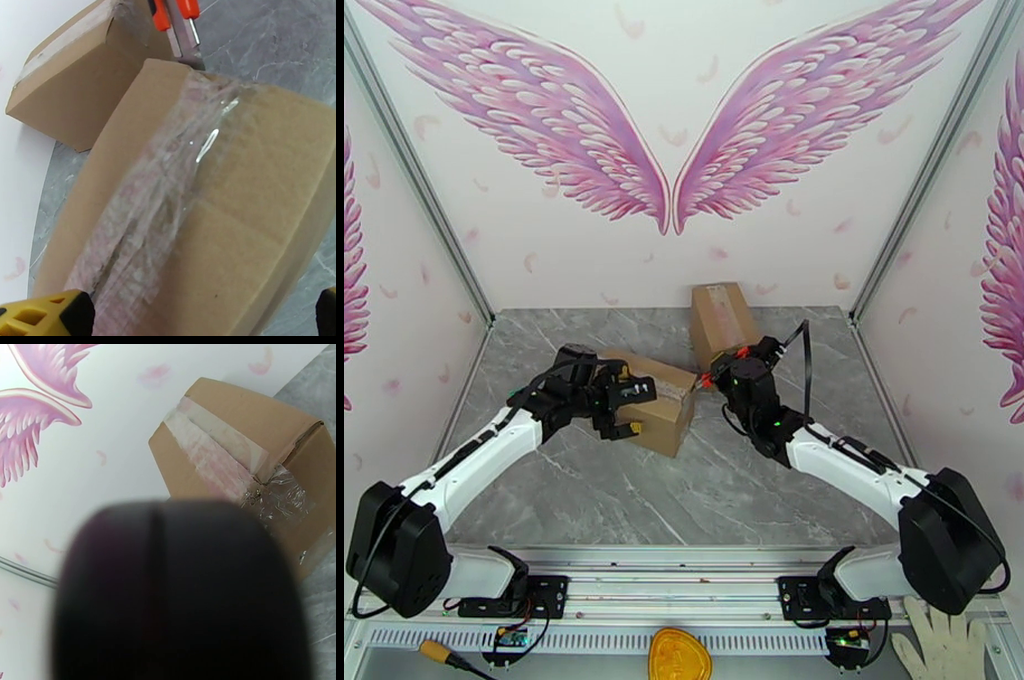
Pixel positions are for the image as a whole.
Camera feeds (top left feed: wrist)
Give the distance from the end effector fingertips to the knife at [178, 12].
Roughly 15.4 cm
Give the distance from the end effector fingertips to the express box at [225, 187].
Roughly 4.9 cm
